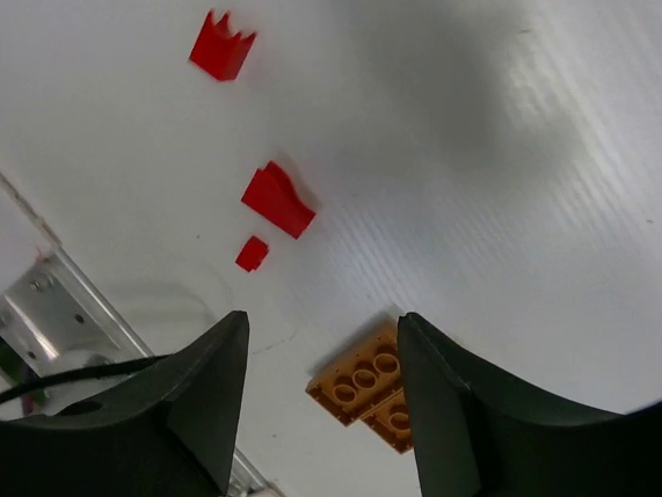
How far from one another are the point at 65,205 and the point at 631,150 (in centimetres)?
27.6

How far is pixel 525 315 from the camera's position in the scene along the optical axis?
21.0 centimetres

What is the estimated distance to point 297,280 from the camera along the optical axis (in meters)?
0.234

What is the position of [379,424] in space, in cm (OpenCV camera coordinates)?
(2.7, 9.7, 24.8)

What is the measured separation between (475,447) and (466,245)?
0.139m

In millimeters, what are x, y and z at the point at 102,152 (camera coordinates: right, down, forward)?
(-117, -49, 234)

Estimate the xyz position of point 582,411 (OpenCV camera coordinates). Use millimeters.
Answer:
(40, 26, 72)

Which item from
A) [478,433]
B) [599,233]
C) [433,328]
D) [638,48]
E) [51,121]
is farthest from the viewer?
[51,121]

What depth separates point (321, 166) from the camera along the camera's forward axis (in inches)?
8.14

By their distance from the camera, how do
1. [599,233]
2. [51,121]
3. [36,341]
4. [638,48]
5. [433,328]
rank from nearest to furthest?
[433,328] → [638,48] → [599,233] → [51,121] → [36,341]

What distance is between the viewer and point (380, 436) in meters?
0.246

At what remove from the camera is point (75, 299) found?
0.880 ft

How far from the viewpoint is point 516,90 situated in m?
0.175

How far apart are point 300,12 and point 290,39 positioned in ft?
0.037

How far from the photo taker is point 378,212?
0.209 m

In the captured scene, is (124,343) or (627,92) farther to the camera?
(124,343)

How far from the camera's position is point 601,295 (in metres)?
0.197

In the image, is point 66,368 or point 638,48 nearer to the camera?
point 638,48

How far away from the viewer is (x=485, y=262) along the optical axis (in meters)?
0.205

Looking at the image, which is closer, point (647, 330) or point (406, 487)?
point (647, 330)

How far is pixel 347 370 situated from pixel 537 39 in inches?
6.77

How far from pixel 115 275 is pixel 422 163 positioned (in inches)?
7.34

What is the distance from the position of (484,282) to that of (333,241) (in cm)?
7.2
